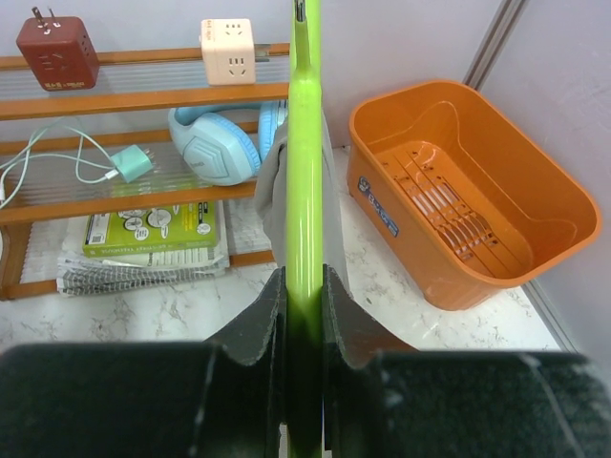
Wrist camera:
Operator: How far away from the viewer does the point at [527, 79] sit?
Robot: Approximately 63.8 centimetres.
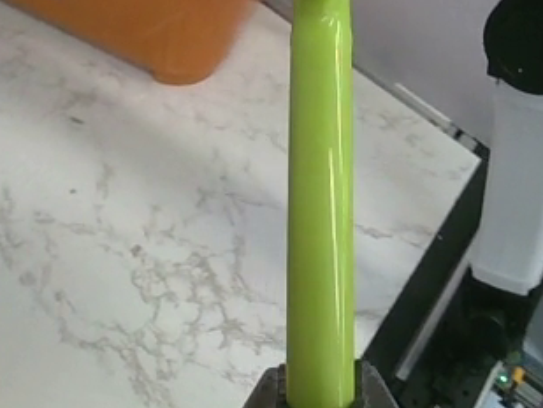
Operator: How far away from the viewer does the point at [7, 287] sit?
Robot: Approximately 60.2 centimetres.
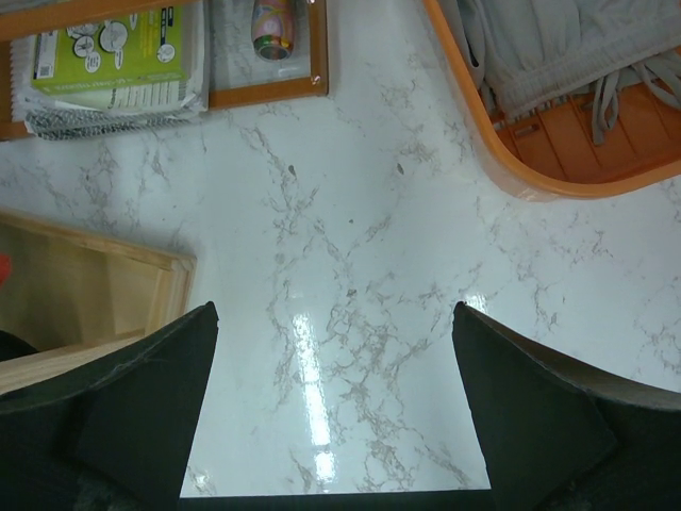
Operator: How far away from the viewer does the point at [65, 451] sit?
Robot: Approximately 6.8 centimetres.
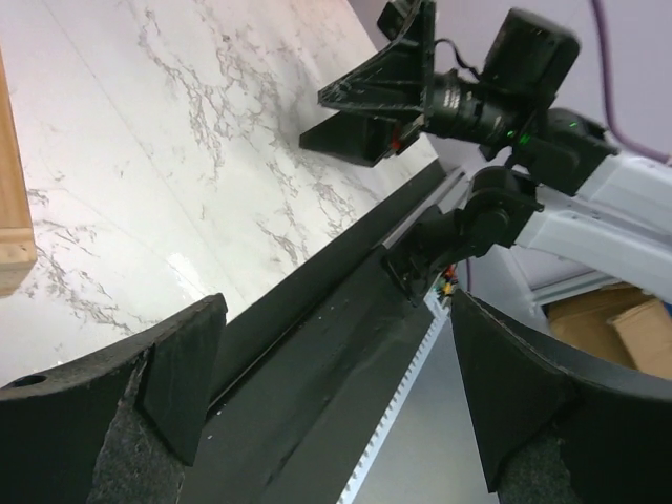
Operator: How far away from the viewer does the point at [620, 54] sit?
Robot: Approximately 60.6 centimetres.
